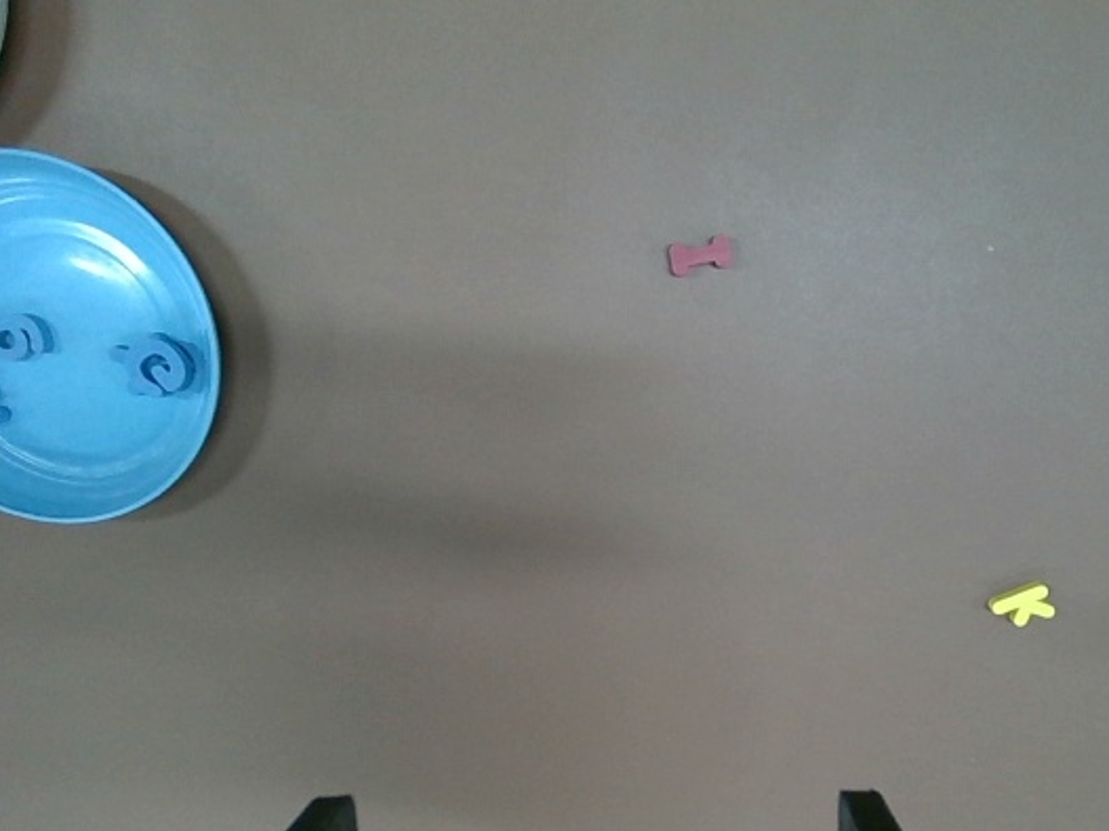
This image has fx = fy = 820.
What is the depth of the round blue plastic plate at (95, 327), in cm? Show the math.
Physical size ≈ 18.4 cm
Edges: (97, 175), (97, 518)
Apparent size = 518 - 175 = 343 px
Depth = focal length · physical size / apparent size = 820 · 18.4 / 343 = 44.0 cm
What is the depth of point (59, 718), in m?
0.52
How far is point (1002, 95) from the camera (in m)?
0.41
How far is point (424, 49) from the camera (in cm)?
41.4
